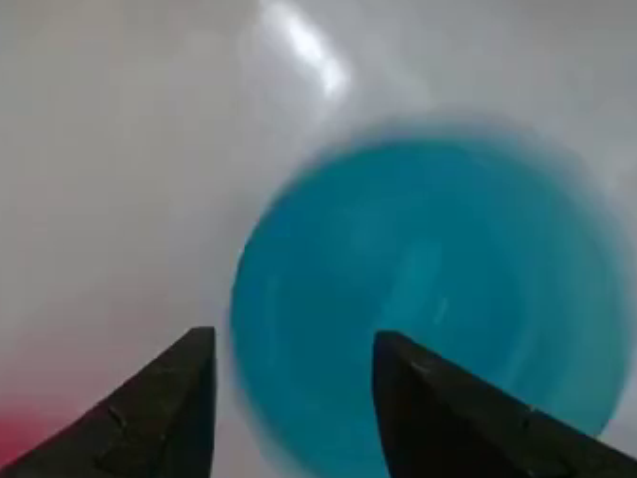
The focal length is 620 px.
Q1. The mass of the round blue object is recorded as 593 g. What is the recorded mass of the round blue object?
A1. 593 g

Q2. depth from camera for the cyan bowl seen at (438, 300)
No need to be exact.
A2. 25 centimeters

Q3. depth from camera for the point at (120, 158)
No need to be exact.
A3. 25 centimeters

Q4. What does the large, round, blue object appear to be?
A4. It appears to be a bowl.

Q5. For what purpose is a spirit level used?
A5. A spirit level is used to check whether a surface is horizontal or vertical.

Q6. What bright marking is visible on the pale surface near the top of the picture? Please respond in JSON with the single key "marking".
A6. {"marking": "a white streak of reflected light"}

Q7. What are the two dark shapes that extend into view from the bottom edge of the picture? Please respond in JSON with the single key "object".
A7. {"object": "gripper fingers"}

